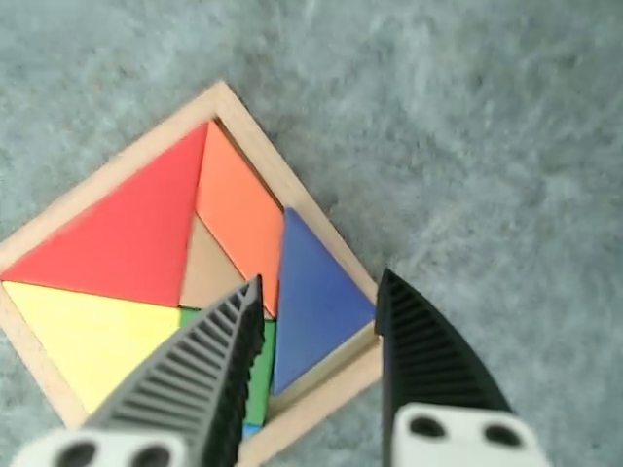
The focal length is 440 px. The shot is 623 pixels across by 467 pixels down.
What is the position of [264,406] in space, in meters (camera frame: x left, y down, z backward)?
(0.013, 0.061, -0.153)

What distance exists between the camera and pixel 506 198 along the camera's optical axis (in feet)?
0.516

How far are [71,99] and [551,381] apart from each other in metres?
0.199

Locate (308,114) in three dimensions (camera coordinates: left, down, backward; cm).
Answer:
(-0.2, -4.1, -16.0)

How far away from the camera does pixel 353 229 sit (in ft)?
0.521

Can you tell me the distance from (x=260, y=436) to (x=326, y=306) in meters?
0.051

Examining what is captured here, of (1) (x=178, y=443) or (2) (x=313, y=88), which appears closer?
(1) (x=178, y=443)

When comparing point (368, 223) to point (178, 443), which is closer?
point (178, 443)

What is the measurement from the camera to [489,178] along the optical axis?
0.516 ft

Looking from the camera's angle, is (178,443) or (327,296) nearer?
(178,443)

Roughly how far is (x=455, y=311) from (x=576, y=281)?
0.044 metres

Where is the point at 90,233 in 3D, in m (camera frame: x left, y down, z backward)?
(0.074, 0.001, -0.156)

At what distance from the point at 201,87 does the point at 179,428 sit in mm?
121

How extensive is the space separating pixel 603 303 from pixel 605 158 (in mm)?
51

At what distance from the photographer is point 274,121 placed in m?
0.160

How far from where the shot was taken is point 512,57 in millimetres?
158

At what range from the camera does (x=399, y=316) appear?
4.23 inches

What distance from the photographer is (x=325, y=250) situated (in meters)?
0.152

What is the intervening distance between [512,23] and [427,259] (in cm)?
8.9

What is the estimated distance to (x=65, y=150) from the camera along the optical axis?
16.3 centimetres

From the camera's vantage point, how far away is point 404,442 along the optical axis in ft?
0.229
